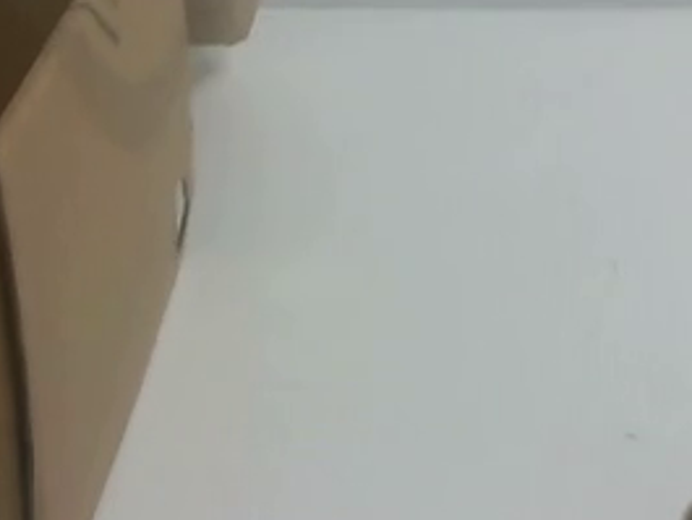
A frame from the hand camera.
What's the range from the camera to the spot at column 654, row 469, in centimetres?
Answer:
43.6 centimetres
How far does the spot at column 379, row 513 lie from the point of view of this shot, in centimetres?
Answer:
41.2 centimetres
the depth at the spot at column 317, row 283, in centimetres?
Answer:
52.5 centimetres
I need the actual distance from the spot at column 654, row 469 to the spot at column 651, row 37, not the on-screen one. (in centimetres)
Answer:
35.5 centimetres
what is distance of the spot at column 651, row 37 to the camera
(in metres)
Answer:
0.748 metres
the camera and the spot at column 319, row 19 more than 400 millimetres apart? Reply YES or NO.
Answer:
YES
